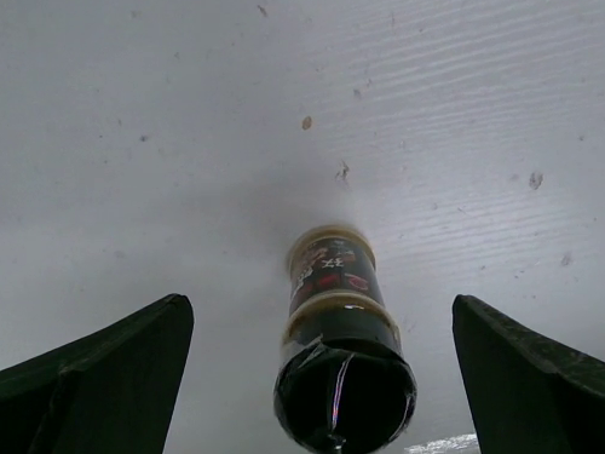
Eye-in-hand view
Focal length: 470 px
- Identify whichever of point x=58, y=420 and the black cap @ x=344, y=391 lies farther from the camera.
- the black cap @ x=344, y=391
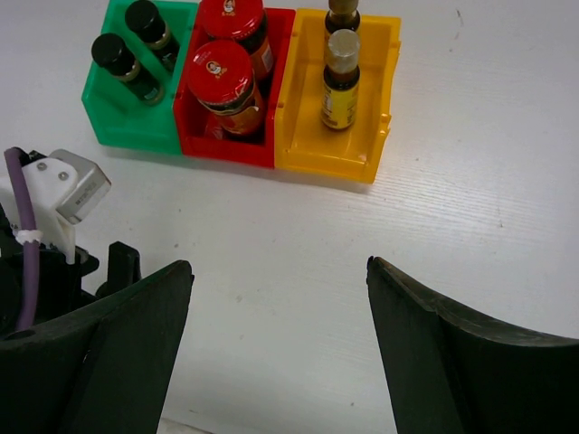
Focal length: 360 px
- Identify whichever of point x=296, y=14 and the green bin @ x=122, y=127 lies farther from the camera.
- the green bin @ x=122, y=127
